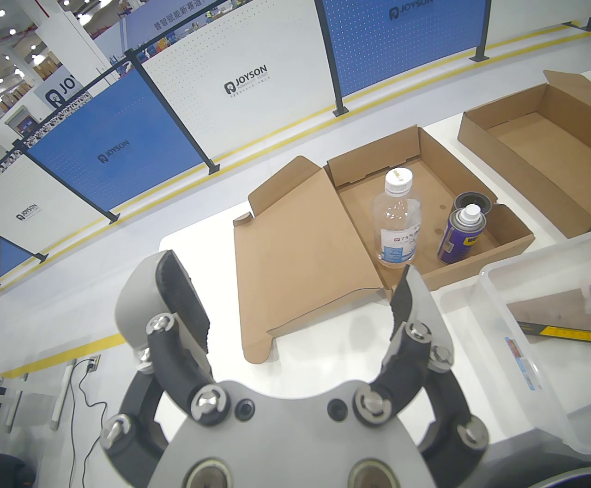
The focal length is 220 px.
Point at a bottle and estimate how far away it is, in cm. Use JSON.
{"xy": [397, 222], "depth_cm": 28.9}
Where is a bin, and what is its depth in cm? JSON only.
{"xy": [503, 323], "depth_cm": 22.6}
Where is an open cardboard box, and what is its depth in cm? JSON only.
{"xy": [295, 240], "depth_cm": 44.4}
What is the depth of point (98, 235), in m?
2.564
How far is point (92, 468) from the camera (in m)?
1.096
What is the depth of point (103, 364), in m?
1.477
